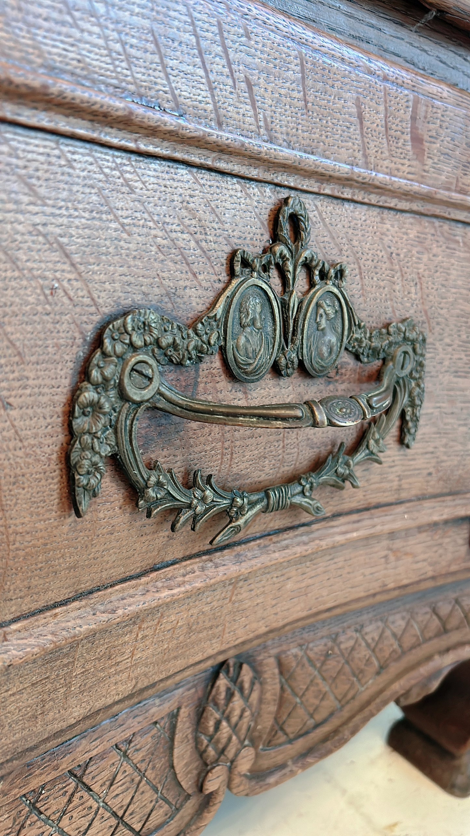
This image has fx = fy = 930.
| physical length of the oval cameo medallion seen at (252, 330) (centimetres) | 3.0 |
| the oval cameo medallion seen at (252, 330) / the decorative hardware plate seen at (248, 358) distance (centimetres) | 0.8 |
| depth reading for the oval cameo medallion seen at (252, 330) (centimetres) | 26.8 |
